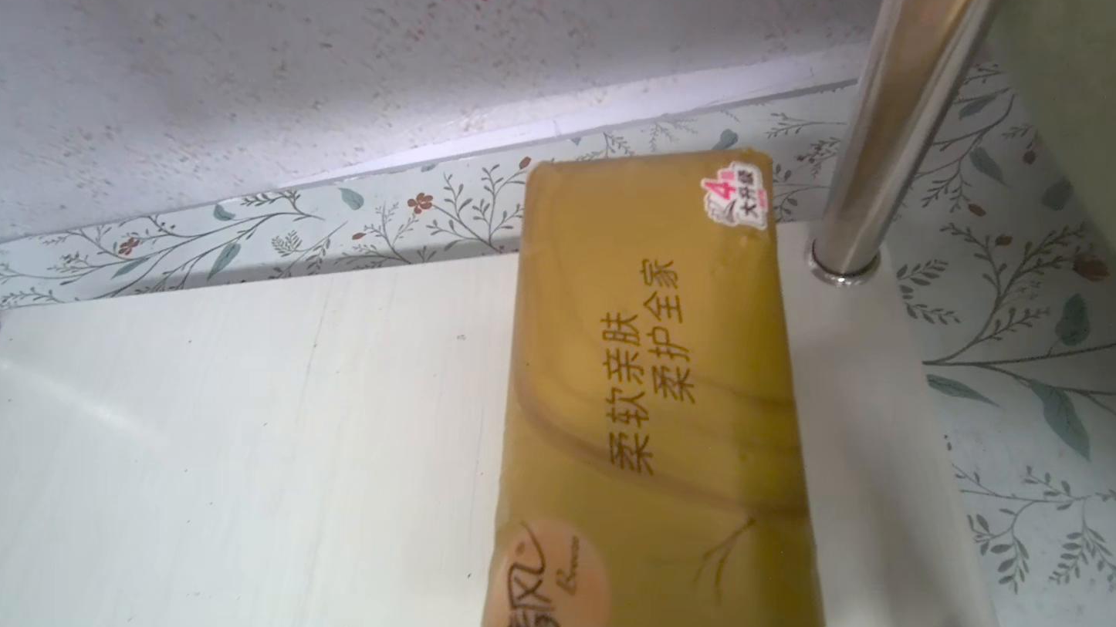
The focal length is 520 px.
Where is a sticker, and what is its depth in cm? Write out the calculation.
Position in the image: (732, 192)
Opposite edges: (704, 195), (767, 195)
Size in the image = 767 − 704 = 63 px
Real size ≈ 2.0 cm
Depth = focal length × real size ÷ size in the image = 520 × 2.0 ÷ 63 = 16.5 cm
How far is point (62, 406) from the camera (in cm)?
26.1
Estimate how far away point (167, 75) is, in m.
0.364
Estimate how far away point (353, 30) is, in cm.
35.1
